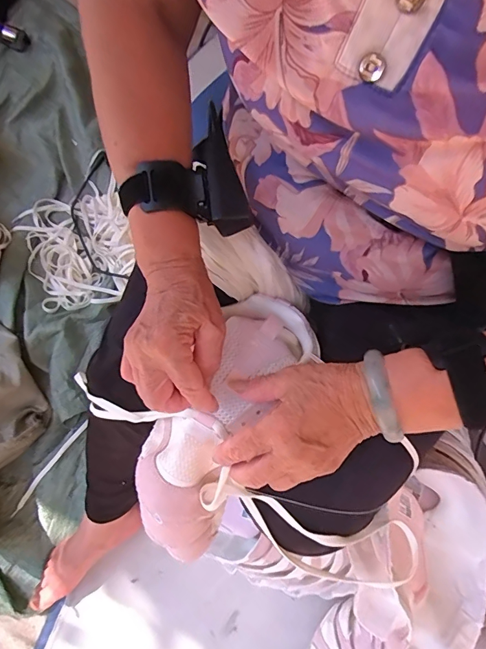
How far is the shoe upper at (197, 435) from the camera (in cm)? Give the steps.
Endpoints: (284, 302), (152, 539)
Real size: about 25.0 cm
Size in the image = sqrt((284 - 152)^2 + (539 - 302)^2) = 271 px
Focal length: about 400 px
Depth = focal length * real size / size in the image = 400 * 25.0 / 271 = 36.9 cm
